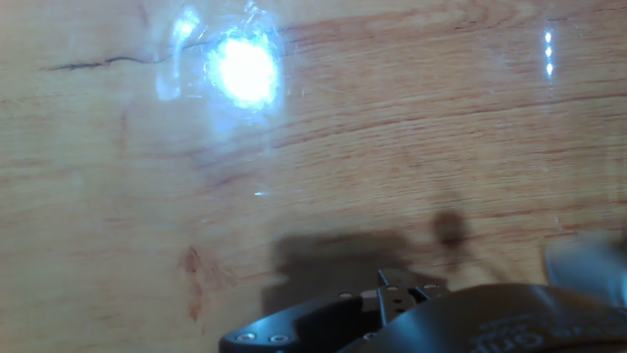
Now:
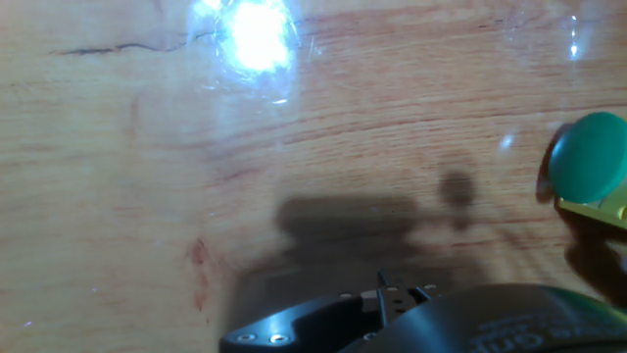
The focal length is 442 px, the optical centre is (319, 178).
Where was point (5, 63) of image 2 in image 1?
out of view
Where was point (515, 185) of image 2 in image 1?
[501, 179]
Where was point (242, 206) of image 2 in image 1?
[234, 212]
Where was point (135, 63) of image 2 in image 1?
[124, 75]
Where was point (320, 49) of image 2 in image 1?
[304, 55]
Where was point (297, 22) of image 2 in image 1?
[280, 30]
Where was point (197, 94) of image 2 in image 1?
[185, 103]
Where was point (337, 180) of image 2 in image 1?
[327, 182]
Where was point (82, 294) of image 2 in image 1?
[75, 309]
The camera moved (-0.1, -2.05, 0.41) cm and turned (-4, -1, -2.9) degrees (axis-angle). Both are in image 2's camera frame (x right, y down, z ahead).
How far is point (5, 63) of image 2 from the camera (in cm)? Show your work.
Same point in image 1: out of view, so can't triangulate
Depth by eye ≈ 27.6 cm
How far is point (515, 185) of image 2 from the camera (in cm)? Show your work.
Same point in image 1: (501, 179)
Lens distortion: small
With the camera's turn undone = (501, 179) rotated by (4, 1, 2.9) degrees = (511, 158)
Disparity in y = 158 - 185 = -27 px
Pixels from centre = 158 - 178 = -20 px
Depth = (focal length × move down - pixels from centre × move ahead) / disparity = (442 × (-2.05) - (-20) × 0.41) / (-27) = (-906.1 - (-8.2)) / (-27) = -897.9 / (-27) = 33.3 cm
